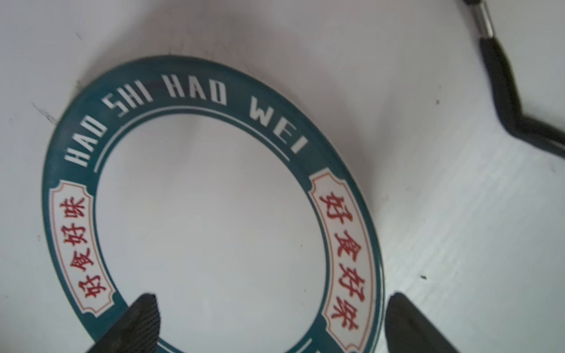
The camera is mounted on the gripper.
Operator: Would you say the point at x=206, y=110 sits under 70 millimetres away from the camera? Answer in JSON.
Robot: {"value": false}
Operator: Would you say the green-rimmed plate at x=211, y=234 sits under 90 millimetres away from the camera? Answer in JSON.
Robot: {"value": false}
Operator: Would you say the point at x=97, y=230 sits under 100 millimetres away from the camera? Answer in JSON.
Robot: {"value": false}
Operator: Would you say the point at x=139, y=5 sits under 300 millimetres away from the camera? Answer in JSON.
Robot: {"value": true}
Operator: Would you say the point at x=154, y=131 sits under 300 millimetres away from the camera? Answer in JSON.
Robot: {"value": true}
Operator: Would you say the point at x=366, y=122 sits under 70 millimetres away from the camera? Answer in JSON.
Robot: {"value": false}
